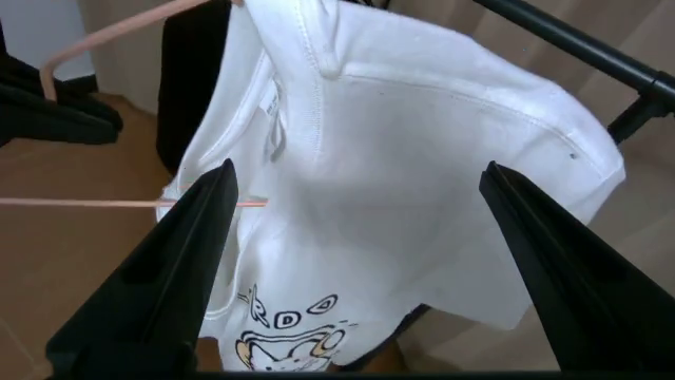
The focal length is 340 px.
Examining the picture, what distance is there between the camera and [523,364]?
93.9 cm

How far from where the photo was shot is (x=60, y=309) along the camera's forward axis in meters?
1.00
